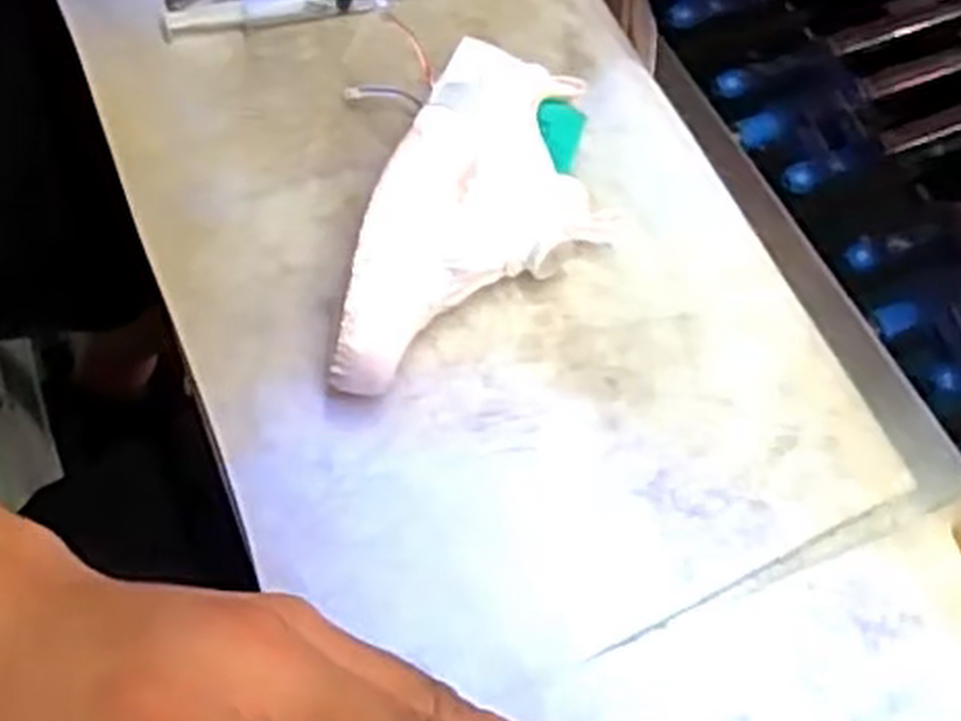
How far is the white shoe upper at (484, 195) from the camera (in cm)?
52.1
